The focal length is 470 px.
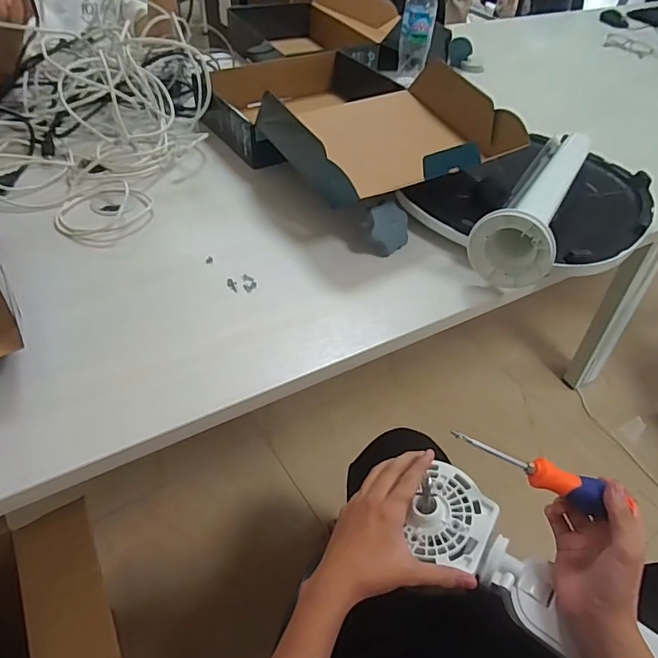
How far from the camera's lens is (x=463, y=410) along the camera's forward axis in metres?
1.526

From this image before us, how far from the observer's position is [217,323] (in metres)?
0.562

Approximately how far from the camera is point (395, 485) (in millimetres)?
466

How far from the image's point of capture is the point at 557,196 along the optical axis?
2.300 ft

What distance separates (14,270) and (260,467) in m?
0.839

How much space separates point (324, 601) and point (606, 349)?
138.7 cm

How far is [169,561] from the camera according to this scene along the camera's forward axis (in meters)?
1.054

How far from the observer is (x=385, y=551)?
0.419 metres

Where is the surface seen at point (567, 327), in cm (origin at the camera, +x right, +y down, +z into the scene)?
(76.2, 0.6, 150.7)

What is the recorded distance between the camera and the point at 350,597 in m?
0.400

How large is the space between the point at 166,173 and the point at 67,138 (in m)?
0.198

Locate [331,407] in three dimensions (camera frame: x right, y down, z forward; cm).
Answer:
(0.6, 25.7, 143.7)

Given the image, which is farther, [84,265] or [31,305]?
[84,265]

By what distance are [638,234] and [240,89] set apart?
32.03 inches

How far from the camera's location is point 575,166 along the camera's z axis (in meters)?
0.776

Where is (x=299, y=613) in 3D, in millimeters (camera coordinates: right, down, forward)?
(-27, 263, 404)

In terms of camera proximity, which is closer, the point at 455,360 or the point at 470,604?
the point at 470,604

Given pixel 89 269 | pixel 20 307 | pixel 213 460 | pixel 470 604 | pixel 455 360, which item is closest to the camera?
pixel 470 604

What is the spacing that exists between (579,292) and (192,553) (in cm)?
132.5

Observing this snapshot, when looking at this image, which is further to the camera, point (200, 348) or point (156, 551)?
point (156, 551)

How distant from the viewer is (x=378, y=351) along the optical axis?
56.8cm

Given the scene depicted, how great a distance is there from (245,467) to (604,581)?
99.5 cm

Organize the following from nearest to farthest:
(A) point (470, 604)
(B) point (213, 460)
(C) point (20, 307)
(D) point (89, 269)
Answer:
1. (A) point (470, 604)
2. (C) point (20, 307)
3. (D) point (89, 269)
4. (B) point (213, 460)
